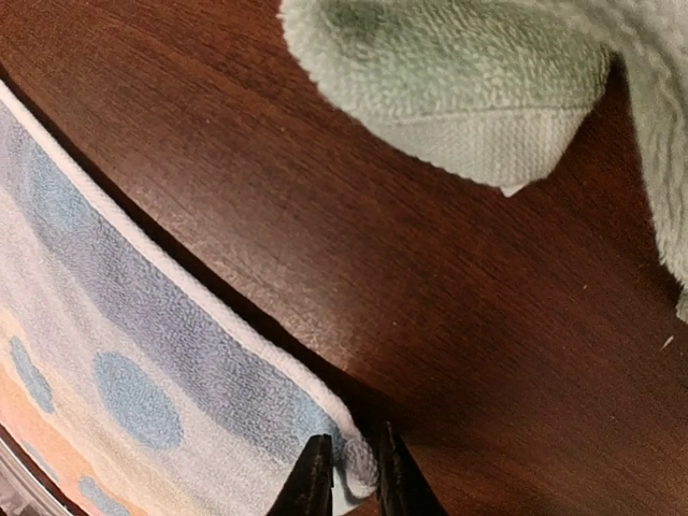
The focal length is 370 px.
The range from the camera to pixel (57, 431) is 145mm.
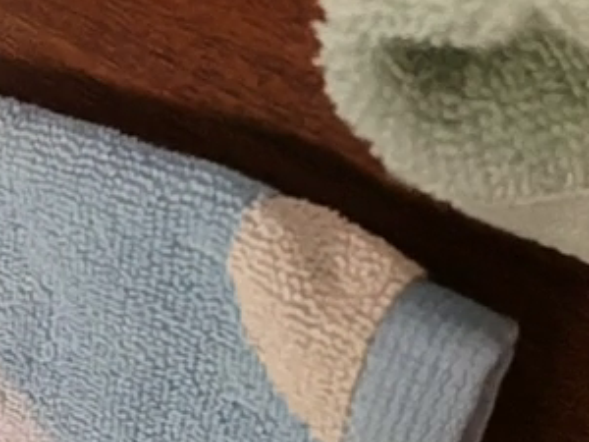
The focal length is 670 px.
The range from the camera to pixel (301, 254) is 87mm.
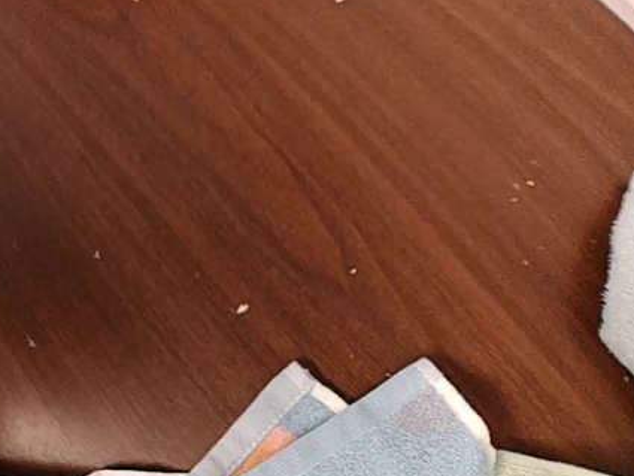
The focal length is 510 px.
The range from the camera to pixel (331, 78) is 254mm.
